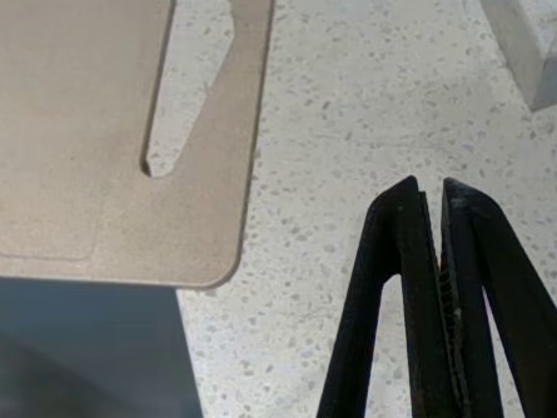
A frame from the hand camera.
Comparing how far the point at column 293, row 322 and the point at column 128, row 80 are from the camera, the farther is the point at column 128, row 80.
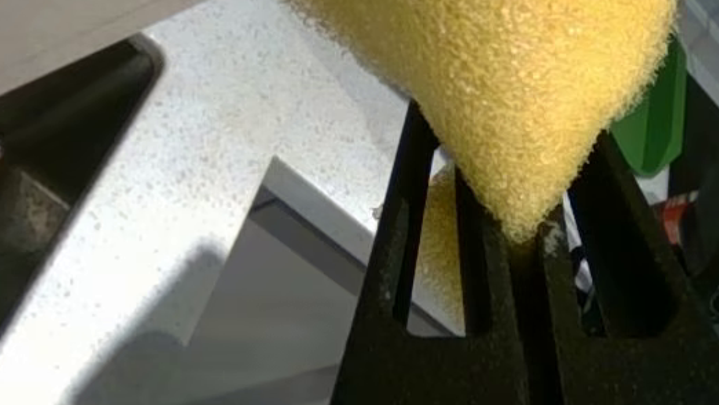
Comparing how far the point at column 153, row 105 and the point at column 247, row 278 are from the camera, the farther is the point at column 247, row 278.
